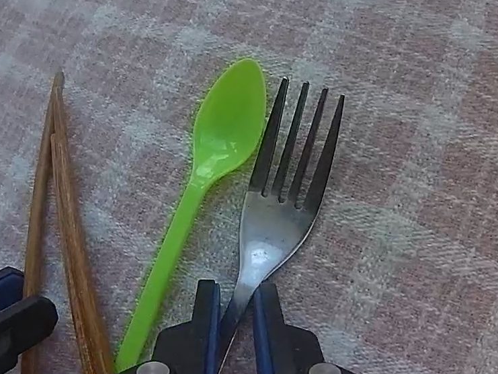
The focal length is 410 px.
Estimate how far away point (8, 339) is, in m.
0.118
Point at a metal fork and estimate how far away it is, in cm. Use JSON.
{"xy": [277, 222], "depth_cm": 13.2}
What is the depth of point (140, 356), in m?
0.131
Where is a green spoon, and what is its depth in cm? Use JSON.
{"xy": [228, 125], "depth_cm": 13.9}
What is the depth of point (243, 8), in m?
0.152
